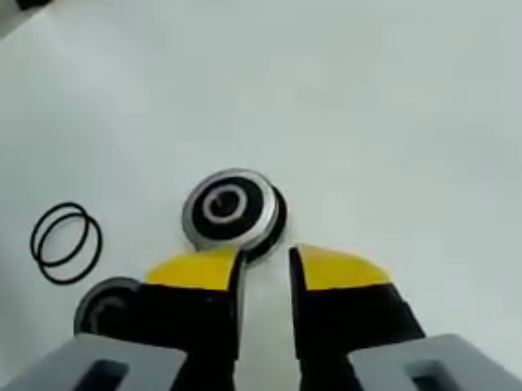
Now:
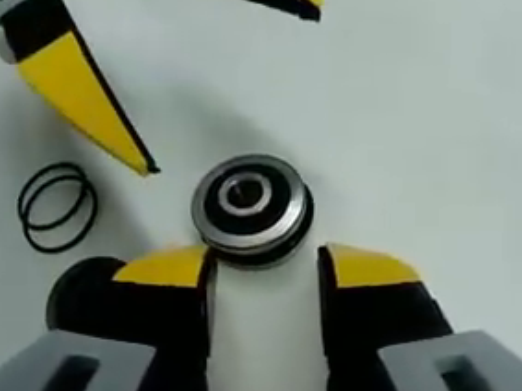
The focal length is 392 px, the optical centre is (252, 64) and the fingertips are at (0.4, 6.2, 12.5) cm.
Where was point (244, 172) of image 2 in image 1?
[223, 185]
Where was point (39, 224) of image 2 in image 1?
[53, 260]
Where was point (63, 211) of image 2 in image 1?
[72, 245]
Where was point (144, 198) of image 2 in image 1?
[140, 222]
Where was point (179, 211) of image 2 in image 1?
[172, 226]
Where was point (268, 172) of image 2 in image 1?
[243, 183]
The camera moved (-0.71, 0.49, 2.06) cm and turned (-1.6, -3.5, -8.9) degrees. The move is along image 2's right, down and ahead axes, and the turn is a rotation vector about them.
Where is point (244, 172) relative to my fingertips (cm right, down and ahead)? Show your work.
Match in image 1: (223, 185)
Lens distortion: too large to triangulate
Depth by eye ≈ 14.0 cm
Right of the camera = (x - centre x) · depth / focal length = (244 - 252) · 14.0 / 392 = -0.3 cm
Down from the camera = (y - centre y) · depth / focal length = (172 - 64) · 14.0 / 392 = 3.9 cm
Offset = (right, down, depth) - fingertips = (-0.3, 3.9, 14.0) - (0.4, 6.2, 12.5) = (-0.7, -2.3, 1.5) cm
Between the fingers? no
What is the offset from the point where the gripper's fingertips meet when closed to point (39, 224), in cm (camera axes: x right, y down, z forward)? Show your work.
Match in image 1: (53, 260)
Lens distortion: too large to triangulate
Depth by eye ≈ 15.9 cm
Right of the camera ≈ -10.4 cm
Down from the camera ≈ 7.8 cm
Offset = (right, down, depth) - fingertips = (-10.4, 7.8, 15.9) - (0.4, 6.2, 12.5) = (-10.8, 1.6, 3.4) cm
Between the fingers? no
